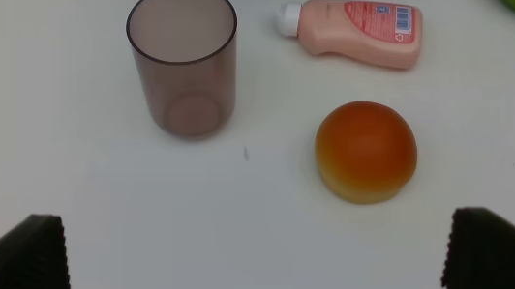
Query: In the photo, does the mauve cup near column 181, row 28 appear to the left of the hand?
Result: yes
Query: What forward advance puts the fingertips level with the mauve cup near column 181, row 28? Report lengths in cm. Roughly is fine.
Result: 27
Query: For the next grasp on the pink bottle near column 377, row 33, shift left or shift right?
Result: right
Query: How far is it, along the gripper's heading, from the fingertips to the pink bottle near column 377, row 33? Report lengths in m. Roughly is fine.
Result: 0.33
